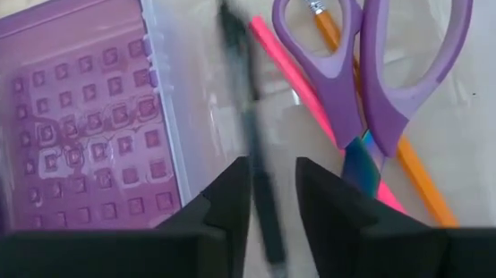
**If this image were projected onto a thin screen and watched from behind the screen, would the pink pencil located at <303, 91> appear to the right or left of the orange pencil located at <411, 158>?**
right

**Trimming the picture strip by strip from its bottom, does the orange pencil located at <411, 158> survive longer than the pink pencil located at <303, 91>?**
no

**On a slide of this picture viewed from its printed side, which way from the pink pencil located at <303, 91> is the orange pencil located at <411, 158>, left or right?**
right

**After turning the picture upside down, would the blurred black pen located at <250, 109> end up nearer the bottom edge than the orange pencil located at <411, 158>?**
yes

